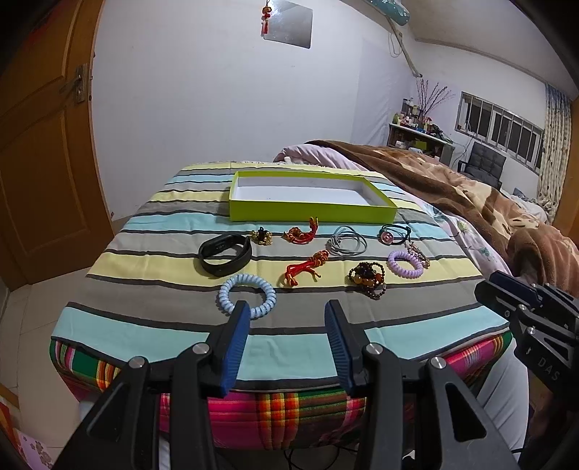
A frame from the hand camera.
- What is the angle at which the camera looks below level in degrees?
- ~33 deg
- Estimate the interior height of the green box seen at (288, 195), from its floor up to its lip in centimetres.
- ~3cm
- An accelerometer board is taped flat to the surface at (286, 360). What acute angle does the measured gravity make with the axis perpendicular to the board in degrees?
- ~0 deg
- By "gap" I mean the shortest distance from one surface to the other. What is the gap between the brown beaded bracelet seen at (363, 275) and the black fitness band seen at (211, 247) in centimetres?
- ~11cm
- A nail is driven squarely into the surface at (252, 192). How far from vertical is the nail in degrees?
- ~1 deg
